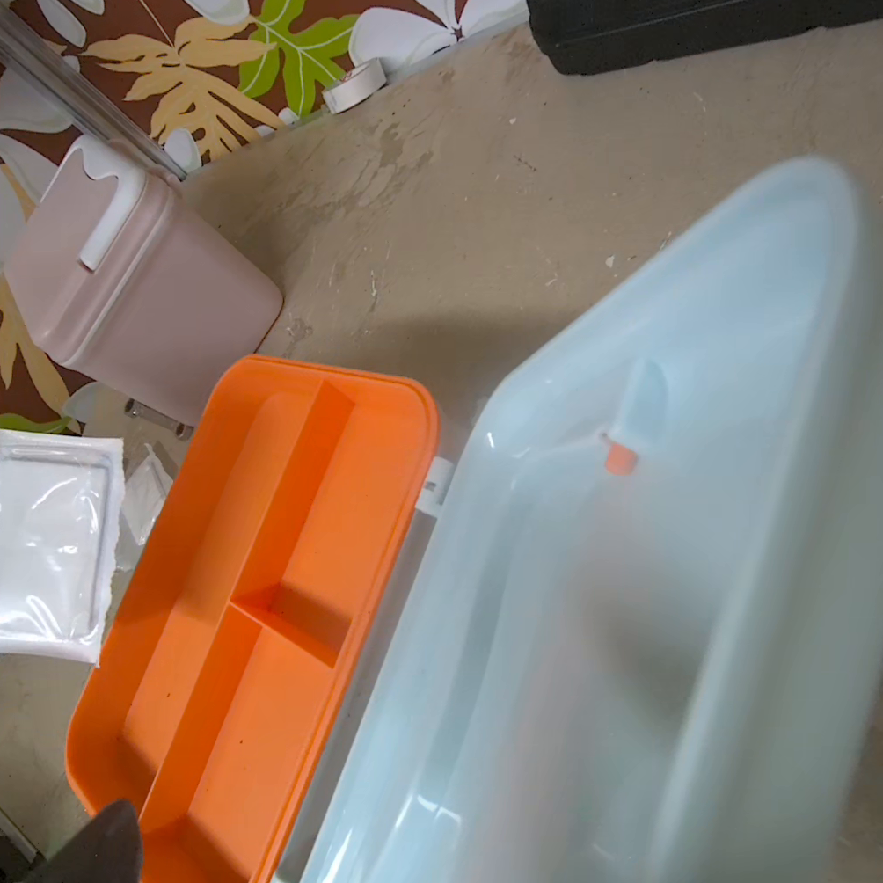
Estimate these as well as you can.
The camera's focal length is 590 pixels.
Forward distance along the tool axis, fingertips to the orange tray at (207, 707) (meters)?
Estimated 0.138 meters.
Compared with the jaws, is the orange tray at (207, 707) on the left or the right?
Left!
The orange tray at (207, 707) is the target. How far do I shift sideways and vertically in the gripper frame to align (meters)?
Shift 0.086 meters to the left and 0.113 meters down.
